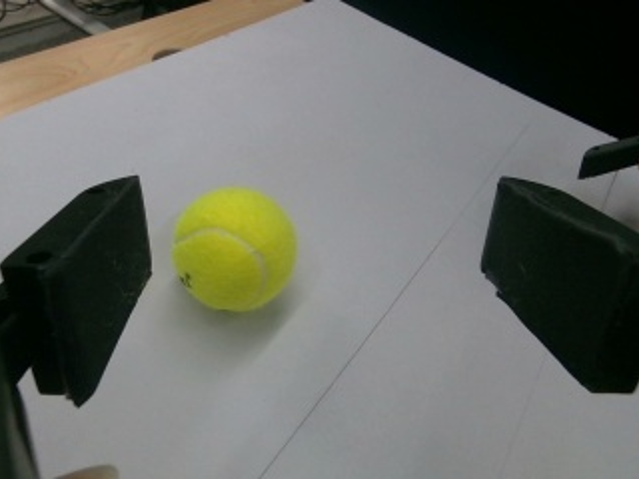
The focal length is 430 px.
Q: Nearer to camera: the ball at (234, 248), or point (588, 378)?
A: point (588, 378)
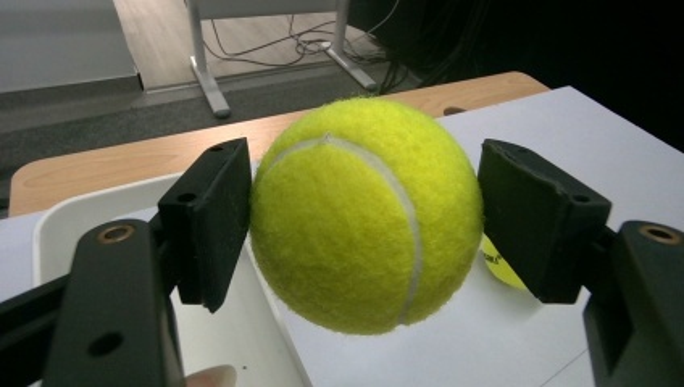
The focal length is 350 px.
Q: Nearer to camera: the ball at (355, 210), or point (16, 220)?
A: the ball at (355, 210)
